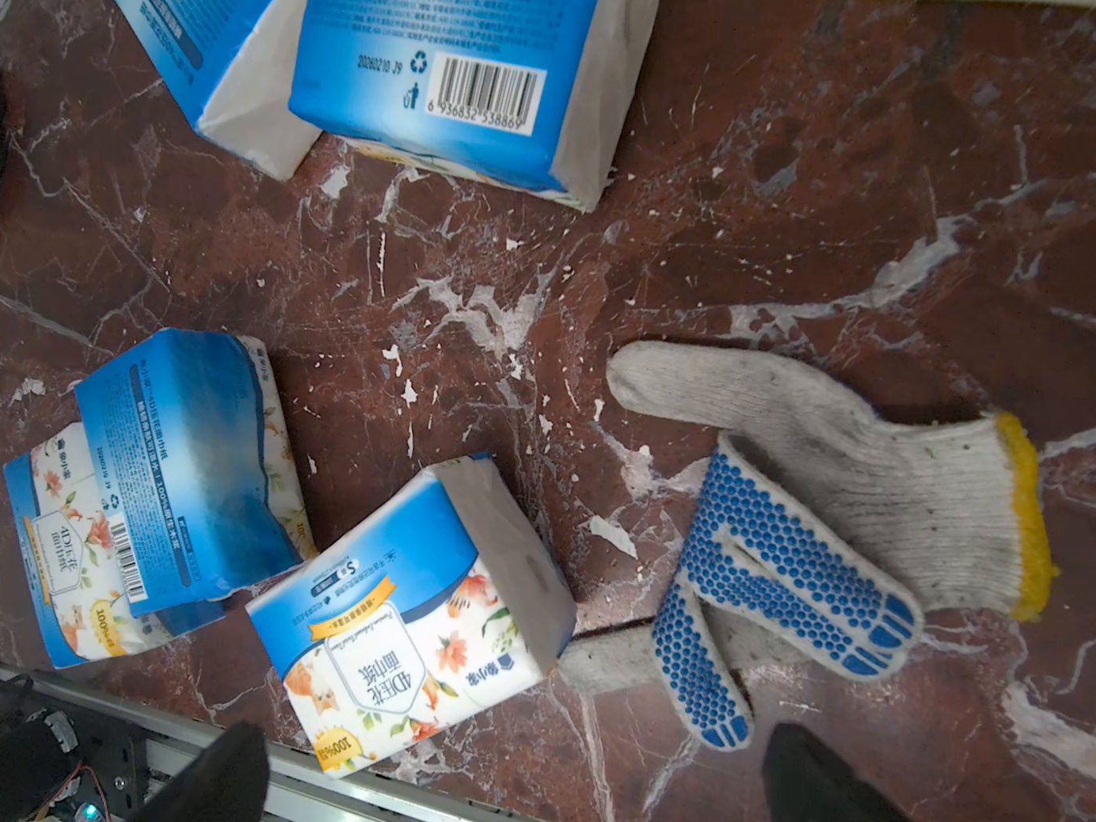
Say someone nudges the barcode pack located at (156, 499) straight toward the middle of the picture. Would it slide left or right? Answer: right
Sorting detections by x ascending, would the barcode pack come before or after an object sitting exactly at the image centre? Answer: before
